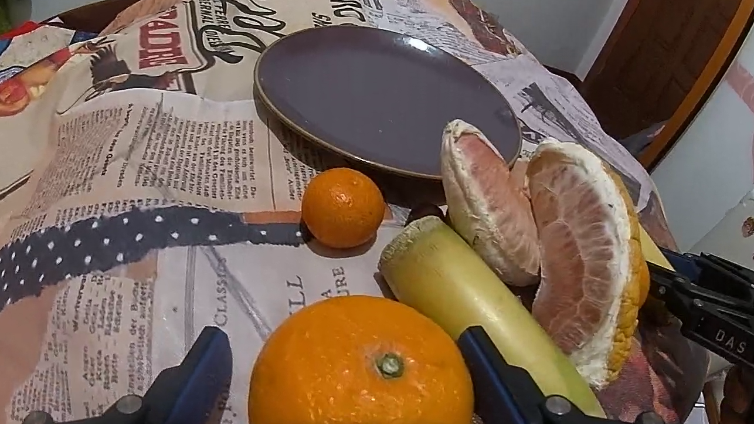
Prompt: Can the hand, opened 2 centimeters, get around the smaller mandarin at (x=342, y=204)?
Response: No.

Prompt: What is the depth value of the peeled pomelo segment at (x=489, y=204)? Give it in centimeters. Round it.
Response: Around 14 centimeters.

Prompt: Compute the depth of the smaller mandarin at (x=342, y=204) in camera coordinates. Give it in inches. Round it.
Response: Estimated at 6 inches.

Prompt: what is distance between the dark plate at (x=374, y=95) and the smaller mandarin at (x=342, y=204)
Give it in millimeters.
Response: Around 135 millimeters.

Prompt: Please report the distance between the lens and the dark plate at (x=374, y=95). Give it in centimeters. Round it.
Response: 25 centimeters, roughly.

